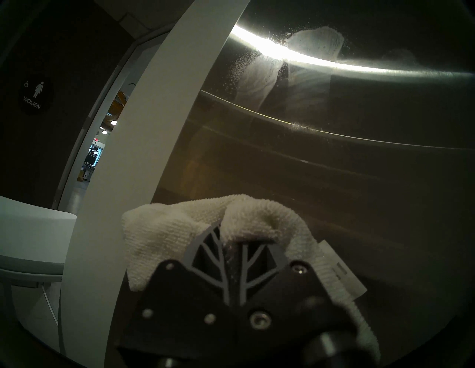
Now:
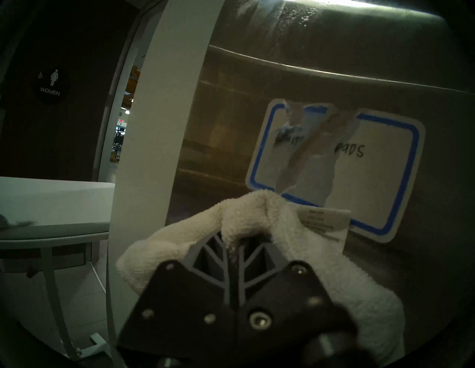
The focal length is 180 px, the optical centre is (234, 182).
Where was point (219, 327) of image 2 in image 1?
on the gripper
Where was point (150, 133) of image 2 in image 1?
[121, 190]
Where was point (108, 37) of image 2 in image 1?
[100, 59]
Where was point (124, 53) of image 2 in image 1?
[112, 78]
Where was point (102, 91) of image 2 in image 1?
[82, 111]
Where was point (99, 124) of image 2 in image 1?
[72, 144]
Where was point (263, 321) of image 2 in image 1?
on the gripper
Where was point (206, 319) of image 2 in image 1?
on the gripper
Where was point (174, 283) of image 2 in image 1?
on the gripper
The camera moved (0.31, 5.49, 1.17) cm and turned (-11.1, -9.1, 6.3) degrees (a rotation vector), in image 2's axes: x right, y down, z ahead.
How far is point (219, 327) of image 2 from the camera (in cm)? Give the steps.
Same point in image 1: it moves with the camera, so can't triangulate
Estimated depth ≈ 4.6 cm
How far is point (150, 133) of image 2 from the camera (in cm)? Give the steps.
Same point in image 1: (121, 190)
Lens distortion: too large to triangulate
Estimated depth ≈ 28.6 cm
